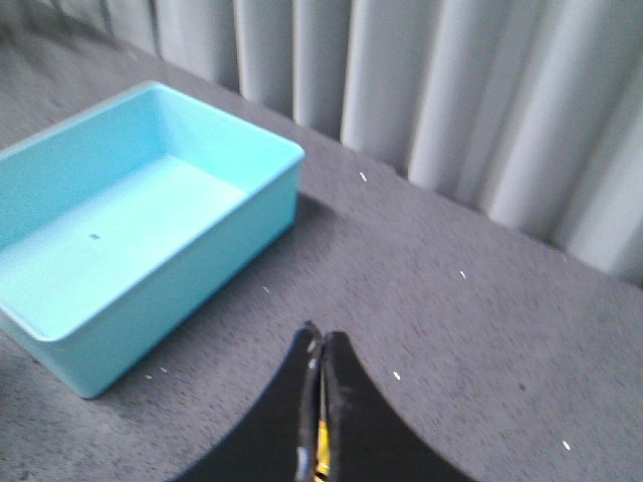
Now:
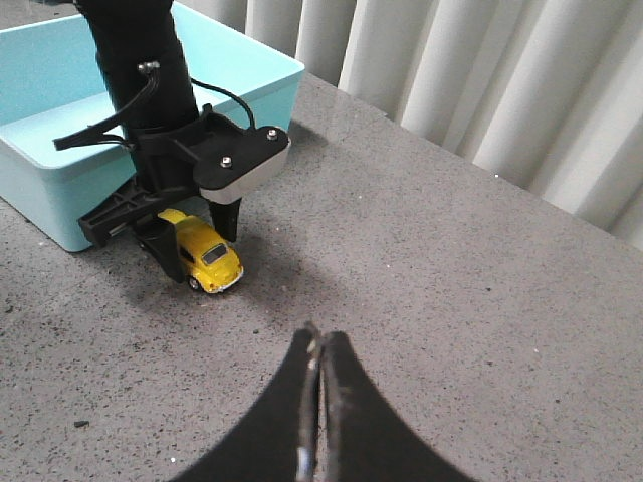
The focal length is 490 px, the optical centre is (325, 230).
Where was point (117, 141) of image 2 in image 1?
moved
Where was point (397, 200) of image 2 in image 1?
[414, 279]
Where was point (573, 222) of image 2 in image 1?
[607, 283]
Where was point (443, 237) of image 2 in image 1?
[467, 322]
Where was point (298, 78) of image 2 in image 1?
[299, 166]
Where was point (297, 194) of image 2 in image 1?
[309, 287]
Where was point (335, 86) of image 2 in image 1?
[338, 141]
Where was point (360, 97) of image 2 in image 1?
[365, 152]
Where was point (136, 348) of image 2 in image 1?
out of view
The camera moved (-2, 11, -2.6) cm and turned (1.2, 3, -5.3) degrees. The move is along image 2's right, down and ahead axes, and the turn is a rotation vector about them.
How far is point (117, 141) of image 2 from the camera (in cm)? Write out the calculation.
Match in image 1: it moved, so can't triangulate
Depth ≈ 34.8 cm
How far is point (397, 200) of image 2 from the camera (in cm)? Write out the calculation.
Match in image 1: (414, 279)
Lens distortion: small
Corrected for the turn = (414, 279) rotated by (-1.2, -3, 5.3) degrees = (383, 296)
Shift in y = 296 − 200 = 96 px
Pixels from centre = 296 − 230 = 66 px
Depth = (focal length × move down − pixels from centre × move ahead) ÷ shift = (490 × 11 − 66 × (-2.6)) ÷ 96 = (5390 − (-171.6)) ÷ 96 = 5561.6 ÷ 96 = 57.9 cm
